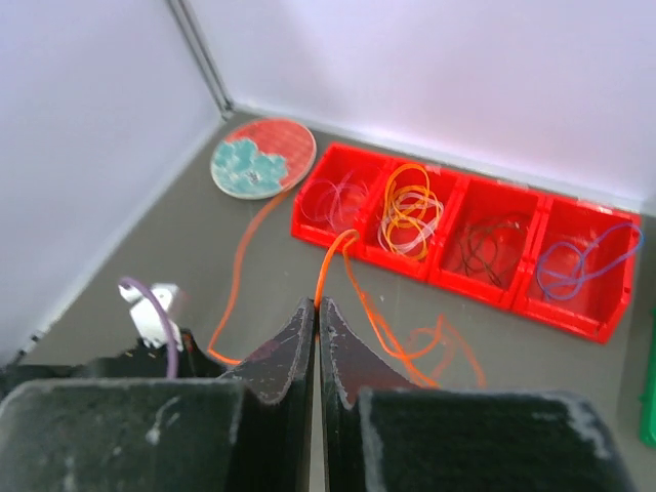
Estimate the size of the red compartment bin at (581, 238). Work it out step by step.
Real span ≈ 18.3 cm
Opposite edges: (563, 329), (601, 207)
Span in pixels = sqrt((601 - 563)^2 + (329 - 207)^2) = 128 px
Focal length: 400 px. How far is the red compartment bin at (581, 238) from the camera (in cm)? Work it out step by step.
Distance from the camera = focal length * real span / span in pixels = 400 * 18.3 / 128 = 57.2 cm
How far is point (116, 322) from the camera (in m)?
0.69
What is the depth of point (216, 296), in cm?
68.7
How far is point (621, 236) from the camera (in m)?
0.56
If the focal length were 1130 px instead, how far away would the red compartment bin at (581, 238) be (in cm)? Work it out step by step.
Distance from the camera = focal length * real span / span in pixels = 1130 * 18.3 / 128 = 161.6 cm
